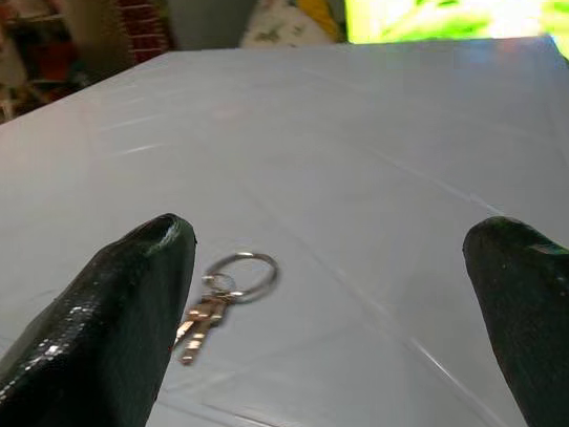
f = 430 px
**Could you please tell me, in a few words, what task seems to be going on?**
Picking up an item from a table.

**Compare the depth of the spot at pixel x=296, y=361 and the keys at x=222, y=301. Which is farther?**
the keys at x=222, y=301

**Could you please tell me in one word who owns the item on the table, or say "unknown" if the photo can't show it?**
Unknown

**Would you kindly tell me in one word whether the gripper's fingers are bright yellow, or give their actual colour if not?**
Black

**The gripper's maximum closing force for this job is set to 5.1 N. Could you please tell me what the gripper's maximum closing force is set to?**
The gripper's maximum closing force is set to 5.1 N.

